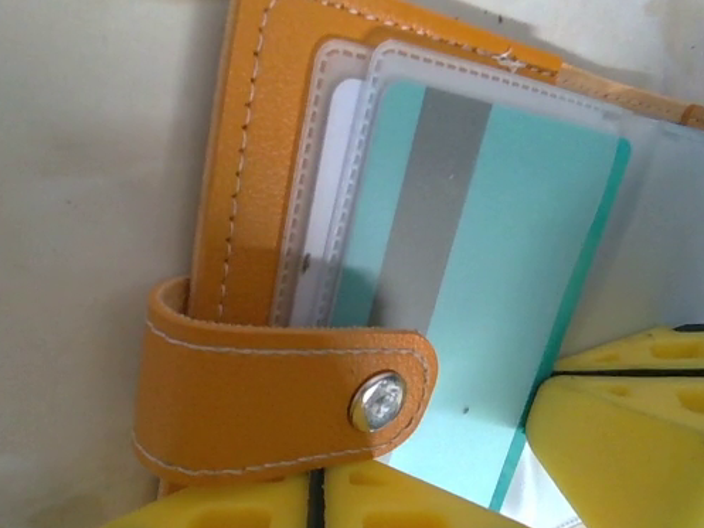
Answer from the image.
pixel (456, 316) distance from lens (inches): 4
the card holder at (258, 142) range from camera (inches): 3
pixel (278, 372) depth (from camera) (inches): 3
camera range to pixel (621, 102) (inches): 4
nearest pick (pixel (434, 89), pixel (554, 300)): pixel (434, 89)
